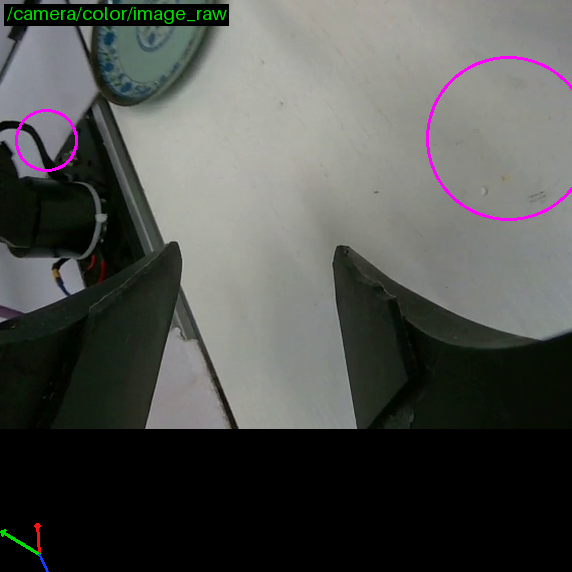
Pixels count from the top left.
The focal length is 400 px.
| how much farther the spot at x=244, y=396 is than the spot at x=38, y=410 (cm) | 17.4 |
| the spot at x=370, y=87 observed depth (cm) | 20.8 |
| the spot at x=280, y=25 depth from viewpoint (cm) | 24.6 |
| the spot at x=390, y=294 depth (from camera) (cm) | 9.7 |
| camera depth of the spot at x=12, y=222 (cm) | 25.6 |
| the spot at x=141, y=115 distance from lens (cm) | 32.2 |
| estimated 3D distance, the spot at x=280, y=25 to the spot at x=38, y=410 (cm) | 23.9 |
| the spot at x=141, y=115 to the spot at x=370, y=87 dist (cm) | 19.8 |
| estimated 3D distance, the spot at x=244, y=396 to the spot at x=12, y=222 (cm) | 18.7 |
